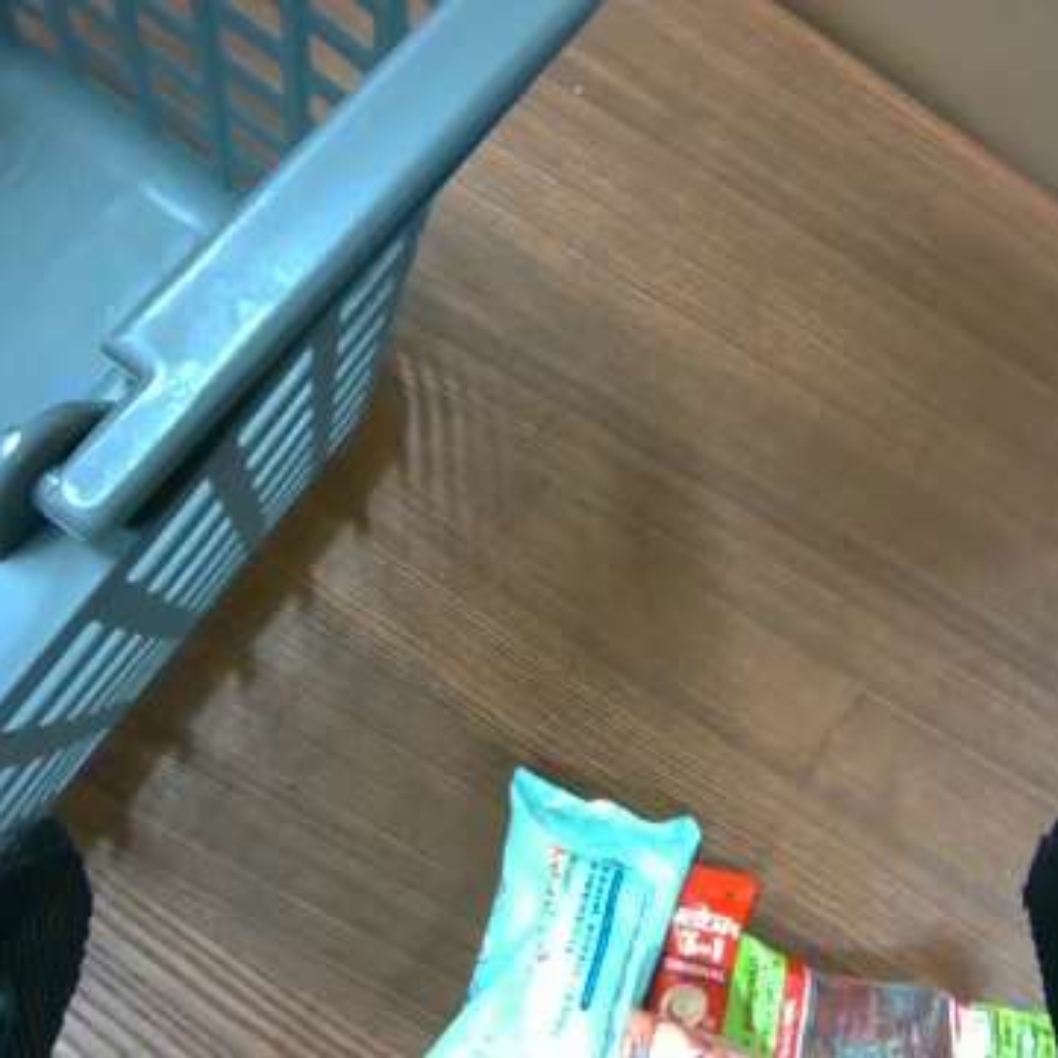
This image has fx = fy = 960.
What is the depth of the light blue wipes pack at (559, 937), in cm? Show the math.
Real span: about 6.6 cm
Opposite edges: (491, 916), (654, 967)
Span in pixels = sqrt((654 - 491)^2 + (967 - 916)^2) = 171 px
Depth = focal length * real span / span in pixels = 960 * 6.6 / 171 = 37.1 cm
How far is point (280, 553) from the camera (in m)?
0.39
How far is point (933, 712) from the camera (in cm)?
42.2
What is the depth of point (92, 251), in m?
0.37
